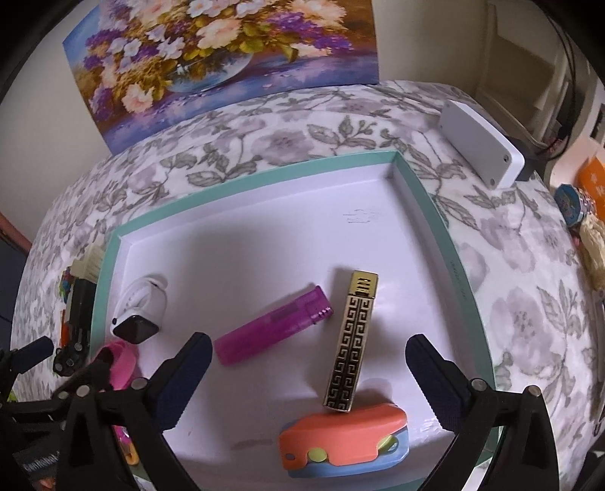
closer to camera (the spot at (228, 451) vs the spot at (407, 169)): the spot at (228, 451)
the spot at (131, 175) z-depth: 11.0 inches
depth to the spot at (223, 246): 7.1 inches
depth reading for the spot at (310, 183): 7.3 inches
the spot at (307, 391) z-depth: 5.0 inches
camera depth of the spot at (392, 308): 5.5 inches
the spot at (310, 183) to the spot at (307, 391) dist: 6.1 inches
